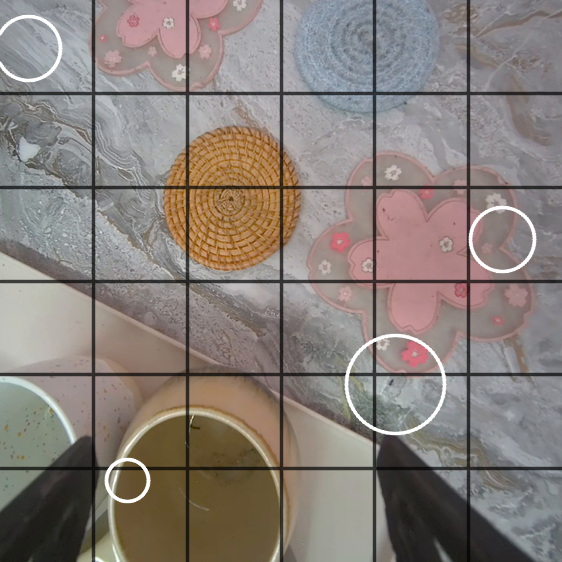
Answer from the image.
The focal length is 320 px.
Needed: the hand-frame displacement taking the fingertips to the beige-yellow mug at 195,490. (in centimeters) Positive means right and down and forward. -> -2.3, 11.8, 6.0
